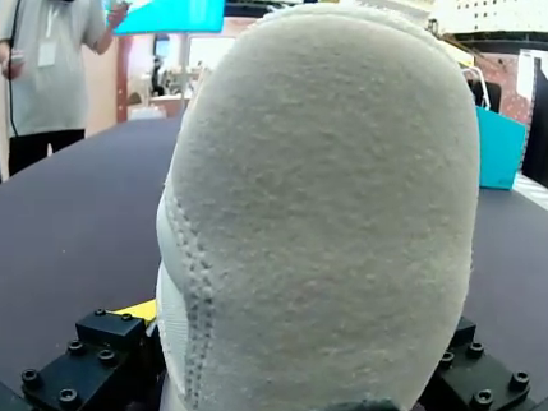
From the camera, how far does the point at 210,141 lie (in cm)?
4.6

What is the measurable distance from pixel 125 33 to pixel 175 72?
3.12 m

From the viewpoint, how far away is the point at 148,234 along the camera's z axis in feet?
0.65

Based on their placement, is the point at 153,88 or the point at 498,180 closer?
the point at 498,180

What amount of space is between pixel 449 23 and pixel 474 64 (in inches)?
46.00

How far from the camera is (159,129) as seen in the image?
2.011ft

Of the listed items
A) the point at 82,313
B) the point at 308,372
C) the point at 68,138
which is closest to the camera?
the point at 308,372

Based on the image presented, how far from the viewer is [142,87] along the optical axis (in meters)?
3.75

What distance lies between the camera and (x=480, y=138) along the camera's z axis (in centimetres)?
33.7

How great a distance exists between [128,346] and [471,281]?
218mm

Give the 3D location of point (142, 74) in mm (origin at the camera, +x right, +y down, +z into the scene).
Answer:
(-2174, -2145, 3675)

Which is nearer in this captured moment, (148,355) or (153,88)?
(148,355)

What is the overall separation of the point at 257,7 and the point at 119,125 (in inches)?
247.84

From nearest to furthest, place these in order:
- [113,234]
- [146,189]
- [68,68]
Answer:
1. [113,234]
2. [146,189]
3. [68,68]

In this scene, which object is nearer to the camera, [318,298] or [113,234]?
[318,298]

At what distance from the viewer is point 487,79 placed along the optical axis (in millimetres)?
4296

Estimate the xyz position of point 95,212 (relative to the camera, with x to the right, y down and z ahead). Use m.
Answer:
(-0.171, 0.007, 0.217)

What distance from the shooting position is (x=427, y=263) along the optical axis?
43 millimetres

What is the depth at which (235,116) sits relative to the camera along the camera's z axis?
44 millimetres

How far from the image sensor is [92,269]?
0.15 m

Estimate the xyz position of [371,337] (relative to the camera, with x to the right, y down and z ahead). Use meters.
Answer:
(0.017, 0.024, 0.042)

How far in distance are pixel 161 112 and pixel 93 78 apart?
221.6 centimetres

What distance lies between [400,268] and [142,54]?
190.61 inches
